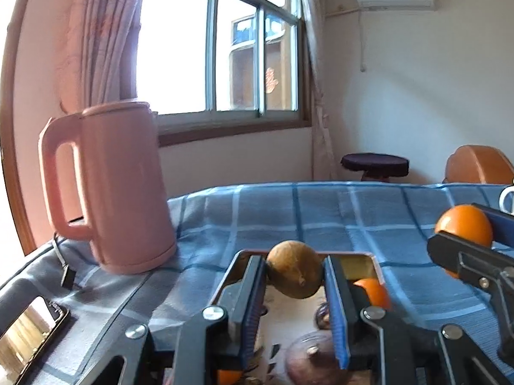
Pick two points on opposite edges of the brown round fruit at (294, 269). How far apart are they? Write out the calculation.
Real size ≈ 2.7 cm
Opposite edges: (292, 241), (297, 298)
Size in pixels = √((297 − 292)² + (298 − 241)²) = 57 px
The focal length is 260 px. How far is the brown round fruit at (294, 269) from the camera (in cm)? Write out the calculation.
Distance = focal length × real size ÷ size in pixels = 260 × 2.7 ÷ 57 = 12.3 cm
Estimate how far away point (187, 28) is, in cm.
114.4
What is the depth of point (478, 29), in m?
1.627
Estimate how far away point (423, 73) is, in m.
2.066
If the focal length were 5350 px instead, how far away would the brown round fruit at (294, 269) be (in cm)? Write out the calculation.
Distance = focal length × real size ÷ size in pixels = 5350 × 2.7 ÷ 57 = 253.4 cm
